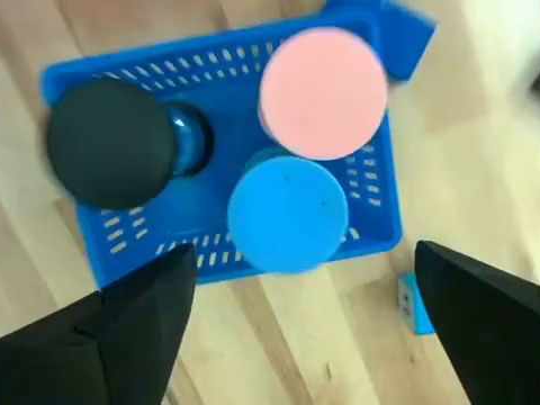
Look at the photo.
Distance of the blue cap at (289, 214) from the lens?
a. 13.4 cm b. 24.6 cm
a.
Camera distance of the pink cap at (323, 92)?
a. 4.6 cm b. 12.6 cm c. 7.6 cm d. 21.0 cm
b.
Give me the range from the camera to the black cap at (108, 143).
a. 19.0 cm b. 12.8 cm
b.
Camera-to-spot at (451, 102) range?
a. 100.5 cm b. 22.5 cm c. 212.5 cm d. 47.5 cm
b.
